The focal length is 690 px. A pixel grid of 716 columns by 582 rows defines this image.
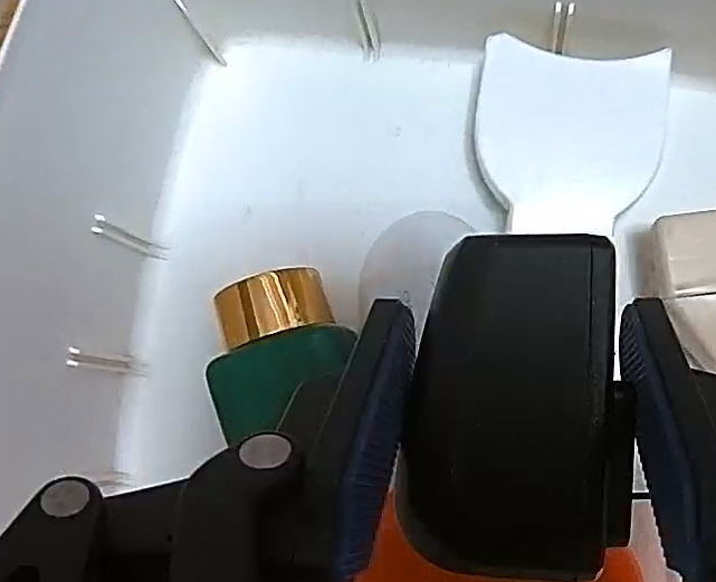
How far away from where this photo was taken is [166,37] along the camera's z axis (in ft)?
0.636

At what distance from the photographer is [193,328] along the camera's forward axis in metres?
0.209

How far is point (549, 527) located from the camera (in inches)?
3.70

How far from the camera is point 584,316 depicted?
0.103 metres

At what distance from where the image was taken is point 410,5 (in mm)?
181

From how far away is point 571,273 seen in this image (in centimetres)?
10.6

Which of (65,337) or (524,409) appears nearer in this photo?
(524,409)

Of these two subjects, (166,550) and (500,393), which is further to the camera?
(500,393)

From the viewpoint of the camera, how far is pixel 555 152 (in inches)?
6.81

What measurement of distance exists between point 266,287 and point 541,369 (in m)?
0.088

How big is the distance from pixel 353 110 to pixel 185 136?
5.6 cm

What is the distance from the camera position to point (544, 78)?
0.570 feet

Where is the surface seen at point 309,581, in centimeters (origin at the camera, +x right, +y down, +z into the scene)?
(-0.7, 3.3, 7.3)

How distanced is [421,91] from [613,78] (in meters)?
0.060

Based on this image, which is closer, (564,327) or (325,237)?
(564,327)

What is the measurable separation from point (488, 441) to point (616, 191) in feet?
0.323

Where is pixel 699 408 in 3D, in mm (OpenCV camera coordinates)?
(43, 17, 82)
